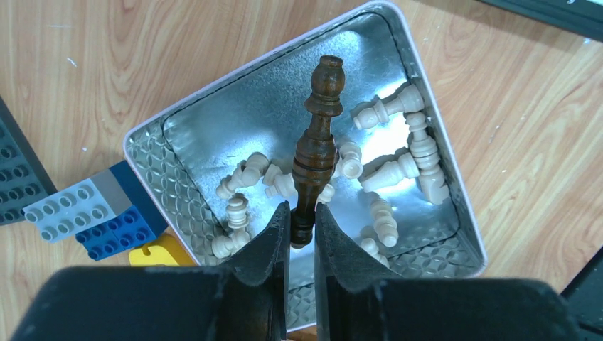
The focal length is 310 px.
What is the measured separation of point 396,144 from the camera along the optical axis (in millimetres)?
211

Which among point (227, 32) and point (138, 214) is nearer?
point (227, 32)

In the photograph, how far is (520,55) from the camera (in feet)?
0.613

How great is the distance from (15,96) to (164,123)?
0.386 ft

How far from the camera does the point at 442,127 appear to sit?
158 mm

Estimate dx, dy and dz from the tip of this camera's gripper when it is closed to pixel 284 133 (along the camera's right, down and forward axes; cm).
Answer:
(-1.5, -4.5, 6.7)

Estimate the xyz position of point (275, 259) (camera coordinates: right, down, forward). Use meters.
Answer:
(-0.008, 0.023, 0.082)

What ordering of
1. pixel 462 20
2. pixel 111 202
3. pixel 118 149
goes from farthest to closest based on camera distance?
pixel 118 149 → pixel 111 202 → pixel 462 20

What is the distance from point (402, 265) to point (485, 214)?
2.86 inches

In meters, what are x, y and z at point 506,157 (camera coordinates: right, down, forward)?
(0.138, -0.011, 0.210)

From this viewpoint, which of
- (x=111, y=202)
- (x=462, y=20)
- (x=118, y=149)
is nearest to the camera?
(x=462, y=20)

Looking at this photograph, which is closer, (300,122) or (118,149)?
(300,122)

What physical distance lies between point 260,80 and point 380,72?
0.255 ft

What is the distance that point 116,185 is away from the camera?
220mm

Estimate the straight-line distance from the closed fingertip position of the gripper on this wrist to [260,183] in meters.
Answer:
0.089

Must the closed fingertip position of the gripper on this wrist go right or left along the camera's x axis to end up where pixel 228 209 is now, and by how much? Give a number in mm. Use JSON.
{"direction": "left", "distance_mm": 56}

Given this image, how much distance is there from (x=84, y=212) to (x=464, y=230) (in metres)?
0.266

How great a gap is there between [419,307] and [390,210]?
191mm

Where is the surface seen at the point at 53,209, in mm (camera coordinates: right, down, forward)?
(-174, 25, 209)

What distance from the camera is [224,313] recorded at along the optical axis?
0.036 meters

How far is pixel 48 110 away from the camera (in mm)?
229

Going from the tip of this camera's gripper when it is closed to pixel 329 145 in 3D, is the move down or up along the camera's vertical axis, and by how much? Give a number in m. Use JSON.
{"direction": "up", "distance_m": 0.028}

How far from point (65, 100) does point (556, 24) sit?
318mm

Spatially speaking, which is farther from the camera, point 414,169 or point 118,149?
point 118,149

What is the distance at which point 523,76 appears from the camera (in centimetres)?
19.1

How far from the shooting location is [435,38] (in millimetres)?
188

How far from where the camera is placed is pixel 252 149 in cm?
22.2
